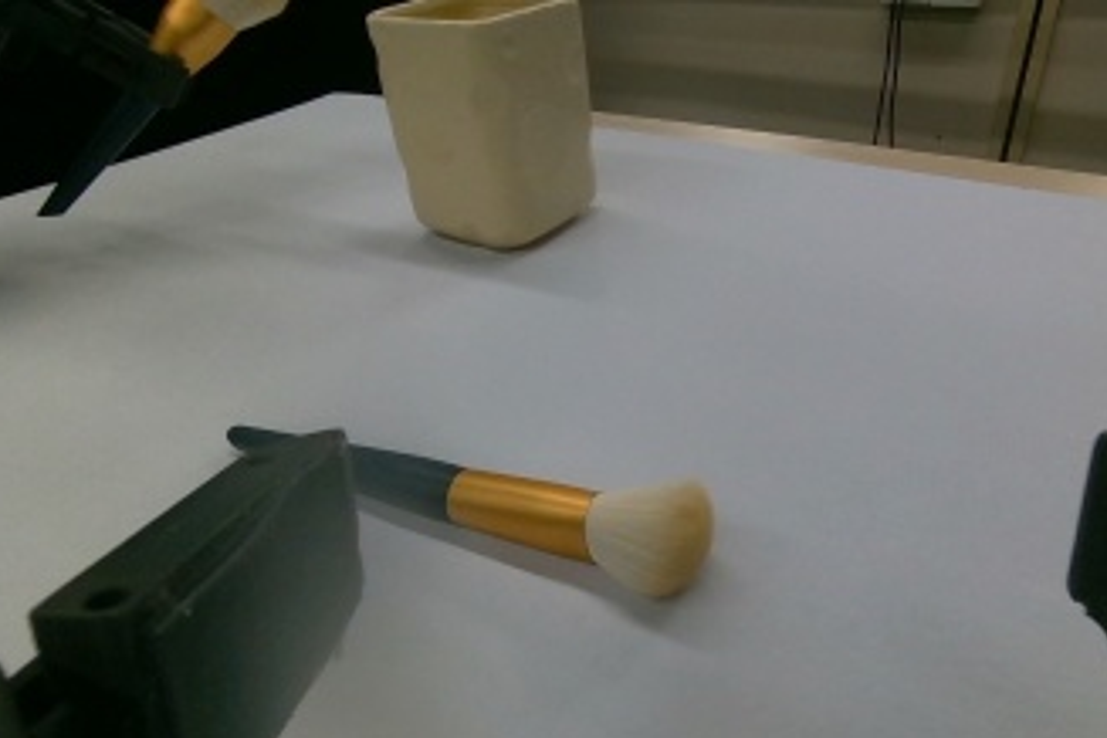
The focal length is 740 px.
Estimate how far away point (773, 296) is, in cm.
32.2
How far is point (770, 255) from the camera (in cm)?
35.4
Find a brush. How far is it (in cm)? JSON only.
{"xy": [638, 529], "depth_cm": 18.4}
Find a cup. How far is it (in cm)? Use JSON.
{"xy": [479, 59], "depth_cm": 31.4}
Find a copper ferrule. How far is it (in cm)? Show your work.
Location: (519, 509)
Endpoints: (516, 539), (528, 480)
Apparent size = sqrt((528 - 516)**2 + (539 - 480)**2) = 60 px
Actual size ~ 1.7 cm
Depth = focal length * actual size / apparent size = 740 * 1.7 / 60 = 21.0 cm
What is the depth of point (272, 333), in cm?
32.2
